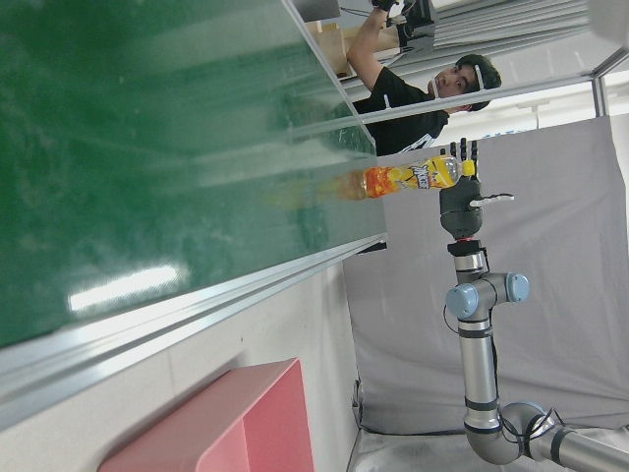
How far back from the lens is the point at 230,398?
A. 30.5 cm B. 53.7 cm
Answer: B
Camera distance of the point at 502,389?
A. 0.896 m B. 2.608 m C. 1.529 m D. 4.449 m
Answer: C
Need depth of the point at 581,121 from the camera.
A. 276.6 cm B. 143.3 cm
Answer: B
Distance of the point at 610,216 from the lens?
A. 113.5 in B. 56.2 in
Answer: B
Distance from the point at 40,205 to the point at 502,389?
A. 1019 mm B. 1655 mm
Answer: B
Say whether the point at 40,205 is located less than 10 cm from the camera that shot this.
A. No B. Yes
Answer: A
